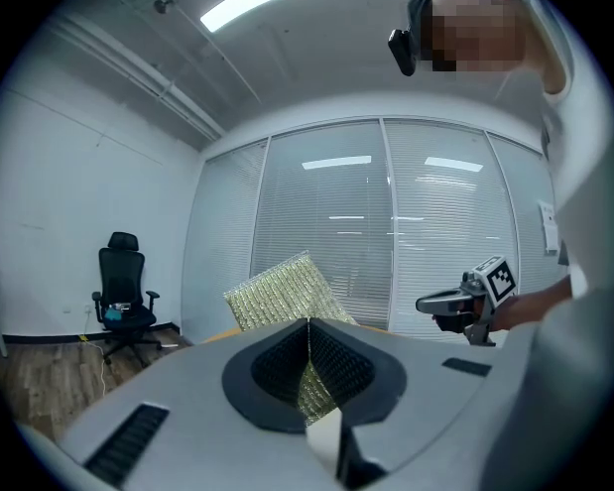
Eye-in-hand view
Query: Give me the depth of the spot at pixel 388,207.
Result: about 99.3 cm
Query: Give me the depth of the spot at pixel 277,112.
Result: about 148.1 cm
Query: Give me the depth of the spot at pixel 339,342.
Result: about 7.3 cm
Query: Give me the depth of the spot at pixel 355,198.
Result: about 107.6 cm
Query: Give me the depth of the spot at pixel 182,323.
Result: about 152.0 cm
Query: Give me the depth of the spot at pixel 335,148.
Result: about 118.9 cm
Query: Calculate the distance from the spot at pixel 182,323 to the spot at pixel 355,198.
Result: about 252.4 cm
